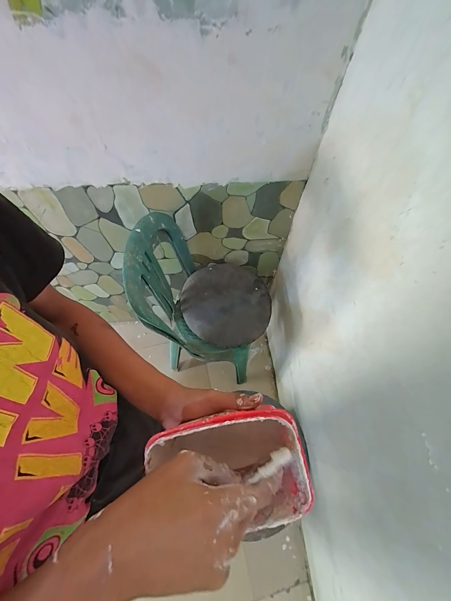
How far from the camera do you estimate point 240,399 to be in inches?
11.63

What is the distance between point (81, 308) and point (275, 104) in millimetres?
704

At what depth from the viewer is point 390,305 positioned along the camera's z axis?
1.586 ft

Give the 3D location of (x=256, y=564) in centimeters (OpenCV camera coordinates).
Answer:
(13.5, 114.9, 102.8)

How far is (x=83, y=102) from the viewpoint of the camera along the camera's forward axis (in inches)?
22.77

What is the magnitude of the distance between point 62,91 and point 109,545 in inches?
31.88

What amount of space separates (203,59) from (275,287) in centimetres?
91.2

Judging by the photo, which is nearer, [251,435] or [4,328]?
[4,328]

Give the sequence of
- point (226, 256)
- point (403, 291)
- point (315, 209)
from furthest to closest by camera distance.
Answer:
point (226, 256) > point (315, 209) > point (403, 291)

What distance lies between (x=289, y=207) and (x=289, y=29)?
0.506 metres

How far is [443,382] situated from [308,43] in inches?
28.07

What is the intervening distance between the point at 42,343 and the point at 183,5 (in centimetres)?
63.2

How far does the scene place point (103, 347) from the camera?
351mm

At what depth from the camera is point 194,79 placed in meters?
0.555

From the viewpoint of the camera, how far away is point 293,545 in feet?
3.487

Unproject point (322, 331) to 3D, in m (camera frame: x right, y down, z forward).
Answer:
(0.310, 0.101, 0.773)

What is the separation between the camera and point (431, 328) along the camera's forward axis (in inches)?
15.72

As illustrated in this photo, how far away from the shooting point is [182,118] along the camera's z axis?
635mm

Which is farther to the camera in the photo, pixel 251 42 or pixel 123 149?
pixel 123 149

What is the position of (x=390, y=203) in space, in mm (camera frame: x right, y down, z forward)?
(323, -189, 476)

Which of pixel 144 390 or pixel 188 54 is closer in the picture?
pixel 144 390

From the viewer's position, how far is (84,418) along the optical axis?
285 millimetres

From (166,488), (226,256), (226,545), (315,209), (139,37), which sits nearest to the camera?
(226,545)
